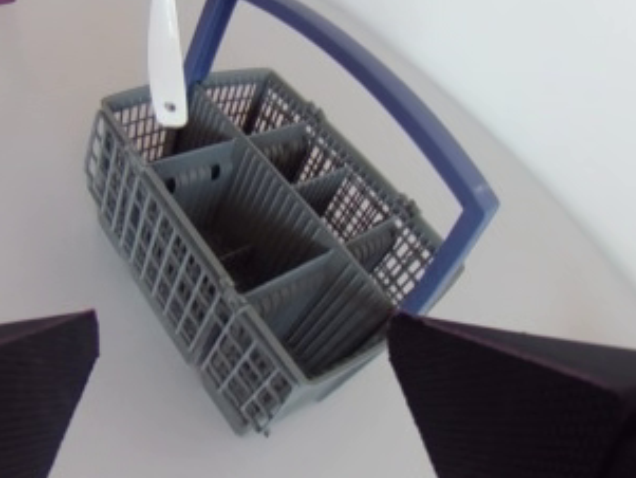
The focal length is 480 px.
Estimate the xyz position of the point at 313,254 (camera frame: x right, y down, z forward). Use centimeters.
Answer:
(-0.2, 1.0, 29.5)

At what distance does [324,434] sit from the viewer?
1.067 feet

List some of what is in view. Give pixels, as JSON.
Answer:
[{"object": "white utensil", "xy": [161, 1]}]

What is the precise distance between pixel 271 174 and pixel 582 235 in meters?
0.559

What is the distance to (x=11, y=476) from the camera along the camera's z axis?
6.2cm

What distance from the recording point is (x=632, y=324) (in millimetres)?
571

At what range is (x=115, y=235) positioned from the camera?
320 mm

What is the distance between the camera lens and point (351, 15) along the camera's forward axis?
2.724ft

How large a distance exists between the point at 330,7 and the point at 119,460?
81.6 centimetres

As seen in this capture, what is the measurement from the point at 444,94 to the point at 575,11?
0.868ft

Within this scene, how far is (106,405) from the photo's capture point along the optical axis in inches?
10.89

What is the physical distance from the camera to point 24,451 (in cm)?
6.6

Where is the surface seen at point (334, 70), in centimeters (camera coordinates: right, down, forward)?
(2.8, -23.8, 65.7)

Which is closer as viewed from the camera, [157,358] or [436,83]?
[157,358]

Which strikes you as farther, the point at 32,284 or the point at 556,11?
the point at 556,11

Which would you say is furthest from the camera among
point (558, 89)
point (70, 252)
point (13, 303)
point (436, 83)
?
point (436, 83)

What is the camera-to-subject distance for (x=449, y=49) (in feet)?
2.402

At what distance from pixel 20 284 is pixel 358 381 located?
264mm
